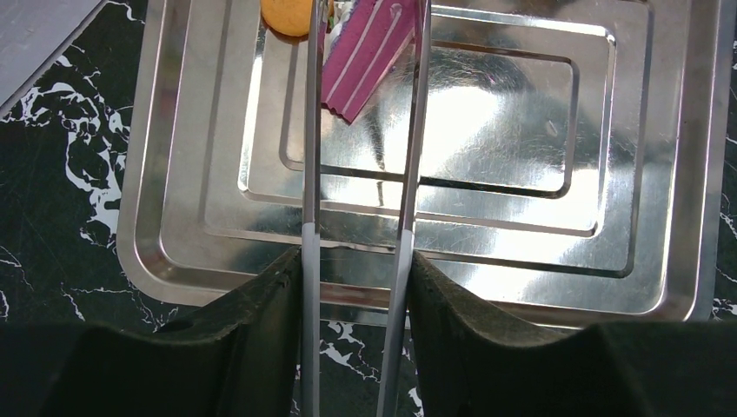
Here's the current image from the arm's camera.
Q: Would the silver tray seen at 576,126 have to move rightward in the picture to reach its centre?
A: no
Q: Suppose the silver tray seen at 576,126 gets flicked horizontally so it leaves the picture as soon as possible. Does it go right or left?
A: right
